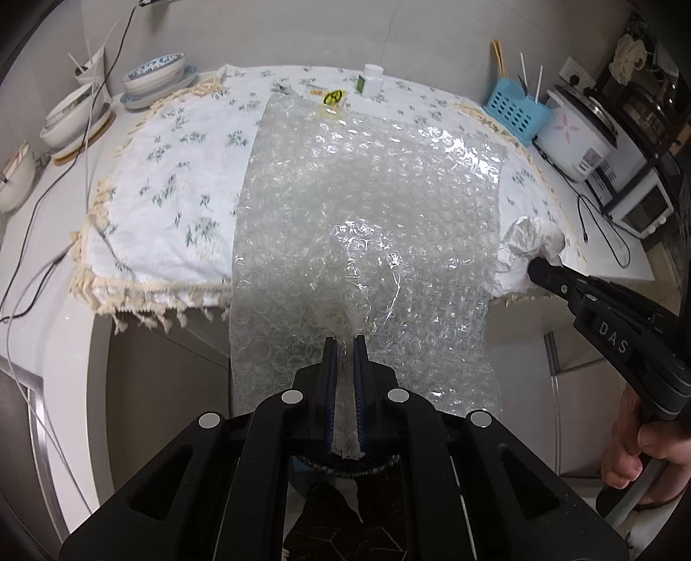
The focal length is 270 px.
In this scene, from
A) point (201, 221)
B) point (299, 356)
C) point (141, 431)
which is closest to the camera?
point (299, 356)

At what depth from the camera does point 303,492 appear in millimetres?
779

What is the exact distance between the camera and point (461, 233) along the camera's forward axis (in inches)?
5.93

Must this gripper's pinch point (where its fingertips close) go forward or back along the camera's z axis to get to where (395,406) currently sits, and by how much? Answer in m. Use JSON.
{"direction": "back", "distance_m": 0.059}

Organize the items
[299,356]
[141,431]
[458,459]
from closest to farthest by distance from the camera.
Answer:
[458,459], [299,356], [141,431]

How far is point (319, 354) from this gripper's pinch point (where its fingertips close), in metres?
0.01

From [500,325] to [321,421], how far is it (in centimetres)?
143.7

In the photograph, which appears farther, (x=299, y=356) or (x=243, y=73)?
(x=243, y=73)

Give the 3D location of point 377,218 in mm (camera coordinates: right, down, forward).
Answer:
(20, -37, 149)

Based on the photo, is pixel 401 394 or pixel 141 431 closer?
pixel 401 394

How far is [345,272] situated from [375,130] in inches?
4.11

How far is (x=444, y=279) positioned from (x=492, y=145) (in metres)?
0.12

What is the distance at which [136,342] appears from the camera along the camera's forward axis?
0.31m

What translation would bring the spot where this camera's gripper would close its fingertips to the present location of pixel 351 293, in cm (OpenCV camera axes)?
(0.5, -3.0, 1.0)

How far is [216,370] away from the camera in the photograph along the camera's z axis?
72.1cm

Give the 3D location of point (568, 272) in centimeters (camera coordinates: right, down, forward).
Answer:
(15.3, -0.8, 13.1)

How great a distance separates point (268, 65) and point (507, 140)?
0.60 m

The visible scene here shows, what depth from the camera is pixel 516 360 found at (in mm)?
1158

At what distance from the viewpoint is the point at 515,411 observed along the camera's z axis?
1045mm

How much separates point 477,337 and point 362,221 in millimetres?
96

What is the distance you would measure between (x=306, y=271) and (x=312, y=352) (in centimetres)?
4.4

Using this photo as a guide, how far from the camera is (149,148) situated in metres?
0.30

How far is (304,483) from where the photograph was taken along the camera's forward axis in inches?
31.34

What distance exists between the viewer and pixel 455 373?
13.5 cm

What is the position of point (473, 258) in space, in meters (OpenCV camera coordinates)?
(0.080, -0.015, 0.149)

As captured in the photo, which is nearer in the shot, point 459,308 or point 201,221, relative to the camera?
point 459,308

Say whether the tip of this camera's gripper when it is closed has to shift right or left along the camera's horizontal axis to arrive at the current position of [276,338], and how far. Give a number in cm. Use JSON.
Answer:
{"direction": "left", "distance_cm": 3.5}
